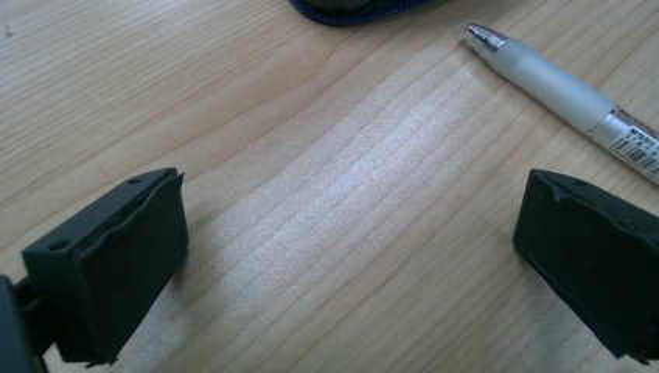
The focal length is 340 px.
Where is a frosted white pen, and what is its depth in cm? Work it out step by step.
Position in the image: (589, 111)
Edge pixels: (556, 112), (579, 79)
Size in the image = sqrt((579 - 556)^2 + (112 - 79)^2) = 40 px
Physical size: about 1.2 cm
Depth = focal length * physical size / size in the image = 340 * 1.2 / 40 = 10.2 cm
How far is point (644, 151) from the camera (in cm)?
10.0
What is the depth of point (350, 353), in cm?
8.7
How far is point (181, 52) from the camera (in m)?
0.124
